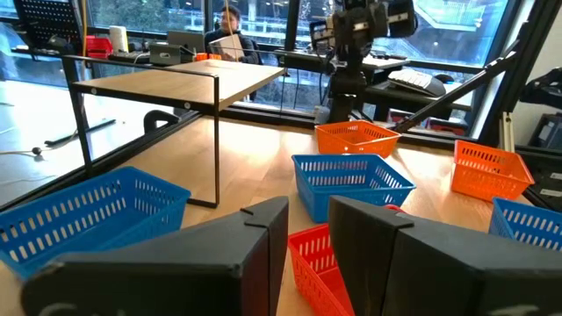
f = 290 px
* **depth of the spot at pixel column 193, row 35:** 2.158 meters.
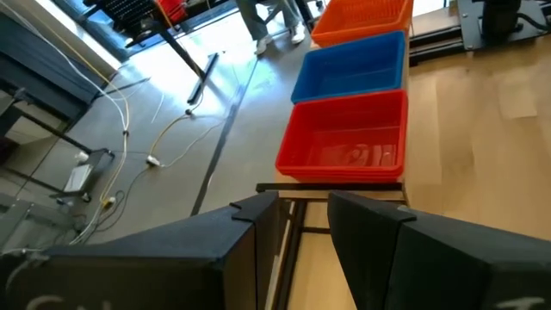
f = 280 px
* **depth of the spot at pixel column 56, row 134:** 2.949 meters.
